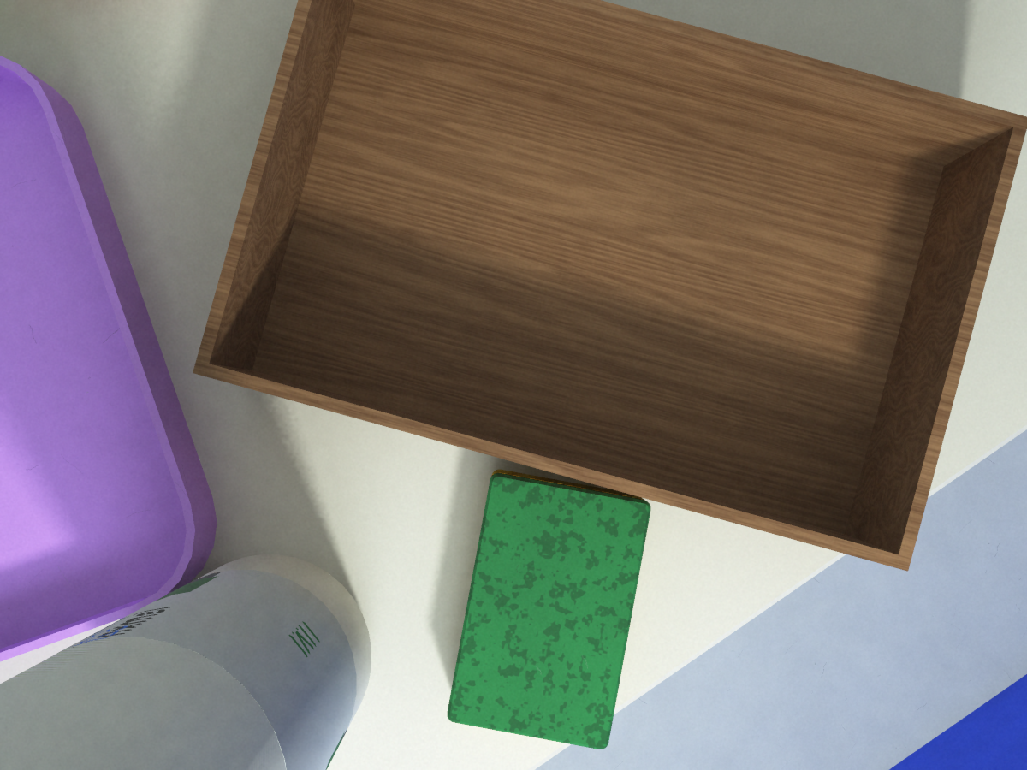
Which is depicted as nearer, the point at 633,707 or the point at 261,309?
the point at 261,309

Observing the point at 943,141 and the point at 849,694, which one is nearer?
the point at 943,141

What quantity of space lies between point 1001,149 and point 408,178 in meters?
0.203

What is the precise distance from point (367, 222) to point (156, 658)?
205mm

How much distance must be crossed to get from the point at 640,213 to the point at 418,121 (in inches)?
3.50

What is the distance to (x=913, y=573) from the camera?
1.019 metres

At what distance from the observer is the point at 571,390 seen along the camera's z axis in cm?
41.0

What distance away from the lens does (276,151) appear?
36.3cm

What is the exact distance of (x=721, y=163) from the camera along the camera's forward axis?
0.411 meters

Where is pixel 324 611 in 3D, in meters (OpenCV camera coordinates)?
(-0.062, 0.074, 0.365)

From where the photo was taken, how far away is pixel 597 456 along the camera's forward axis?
0.409 metres

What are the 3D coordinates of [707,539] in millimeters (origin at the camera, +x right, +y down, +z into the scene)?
(71, 57, 411)

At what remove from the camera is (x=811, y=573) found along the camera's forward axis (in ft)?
1.349

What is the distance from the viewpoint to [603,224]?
411 millimetres

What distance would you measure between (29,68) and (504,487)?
0.237 m

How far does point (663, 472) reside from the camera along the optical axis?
0.409 metres

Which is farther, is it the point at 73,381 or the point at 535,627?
the point at 73,381
